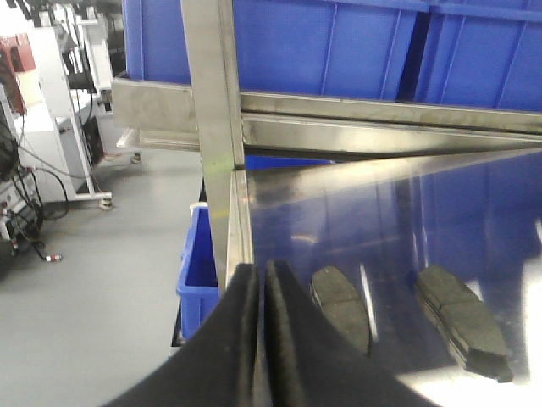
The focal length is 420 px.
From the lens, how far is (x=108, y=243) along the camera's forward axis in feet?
6.260

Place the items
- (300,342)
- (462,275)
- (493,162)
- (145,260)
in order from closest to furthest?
(300,342) < (462,275) < (493,162) < (145,260)

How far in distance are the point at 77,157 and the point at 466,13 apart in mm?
2014

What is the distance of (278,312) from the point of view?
0.296 ft

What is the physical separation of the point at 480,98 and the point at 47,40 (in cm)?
185.3

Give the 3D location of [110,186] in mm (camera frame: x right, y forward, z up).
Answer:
(-892, 2471, -7)

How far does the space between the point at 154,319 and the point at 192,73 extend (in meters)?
1.116

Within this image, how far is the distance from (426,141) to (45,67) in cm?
185.6

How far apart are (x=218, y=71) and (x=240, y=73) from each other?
110mm

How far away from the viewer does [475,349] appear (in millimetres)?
277

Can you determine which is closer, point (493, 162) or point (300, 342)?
point (300, 342)

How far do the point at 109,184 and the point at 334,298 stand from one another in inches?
93.28

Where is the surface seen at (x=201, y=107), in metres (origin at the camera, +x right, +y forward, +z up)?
(-0.084, 0.577, 0.107)

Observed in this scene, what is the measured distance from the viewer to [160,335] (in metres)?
1.379

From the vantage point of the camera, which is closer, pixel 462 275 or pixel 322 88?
pixel 462 275

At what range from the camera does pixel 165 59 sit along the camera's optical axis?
0.647 m

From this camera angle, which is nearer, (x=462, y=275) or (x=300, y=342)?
(x=300, y=342)

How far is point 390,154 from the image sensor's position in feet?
2.103

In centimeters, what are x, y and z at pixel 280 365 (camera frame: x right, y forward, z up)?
(0.3, 7.6, -3.2)

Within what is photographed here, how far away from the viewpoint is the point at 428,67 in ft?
2.241

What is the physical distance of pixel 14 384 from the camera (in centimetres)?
122.3

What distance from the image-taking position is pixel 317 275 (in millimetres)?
362

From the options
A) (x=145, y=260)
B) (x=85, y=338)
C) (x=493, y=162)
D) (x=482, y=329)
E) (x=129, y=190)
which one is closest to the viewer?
(x=482, y=329)
